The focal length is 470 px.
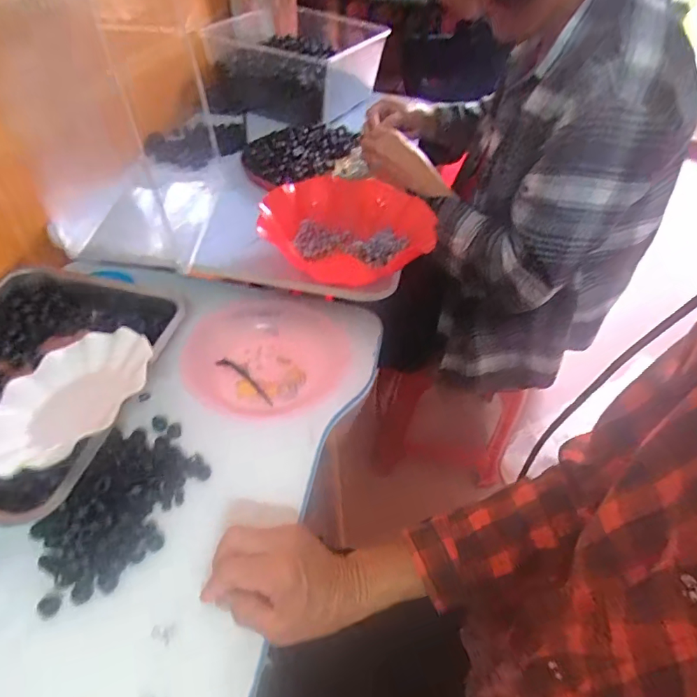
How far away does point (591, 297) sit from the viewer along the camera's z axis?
2.481 feet

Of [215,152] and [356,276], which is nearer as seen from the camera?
[356,276]

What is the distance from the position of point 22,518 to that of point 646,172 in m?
0.752

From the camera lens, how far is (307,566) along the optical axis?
0.382 meters

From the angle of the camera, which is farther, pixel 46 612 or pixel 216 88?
pixel 216 88

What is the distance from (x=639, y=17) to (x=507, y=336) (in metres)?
0.453

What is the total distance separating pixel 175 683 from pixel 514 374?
67.3 centimetres

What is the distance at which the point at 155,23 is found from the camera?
3.557ft

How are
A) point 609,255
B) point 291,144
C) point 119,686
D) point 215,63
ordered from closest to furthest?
point 119,686
point 609,255
point 291,144
point 215,63

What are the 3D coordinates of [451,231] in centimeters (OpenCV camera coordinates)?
(15.3, -17.3, 69.7)

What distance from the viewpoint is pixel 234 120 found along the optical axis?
101.5cm

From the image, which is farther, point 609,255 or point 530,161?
point 609,255

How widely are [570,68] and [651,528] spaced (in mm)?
549

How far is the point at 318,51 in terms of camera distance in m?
1.168

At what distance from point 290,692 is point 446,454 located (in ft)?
2.262

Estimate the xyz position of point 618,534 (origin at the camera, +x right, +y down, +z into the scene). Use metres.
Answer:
(0.172, 0.118, 0.298)

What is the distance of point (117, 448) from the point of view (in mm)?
479

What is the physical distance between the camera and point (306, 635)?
0.373 metres

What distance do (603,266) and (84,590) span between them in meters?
0.767

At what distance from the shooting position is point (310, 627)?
0.372m

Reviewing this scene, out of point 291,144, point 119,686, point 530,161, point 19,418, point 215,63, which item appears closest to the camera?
point 119,686

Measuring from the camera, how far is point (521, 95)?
646mm

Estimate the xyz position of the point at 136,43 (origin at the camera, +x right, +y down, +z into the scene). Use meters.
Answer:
(-0.395, -0.568, 0.874)
